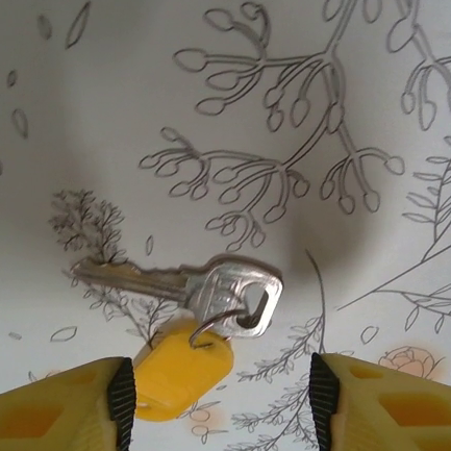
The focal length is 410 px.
1. In this image, how far are the gripper's fingertips from the key located at [230, 286]?
22 millimeters
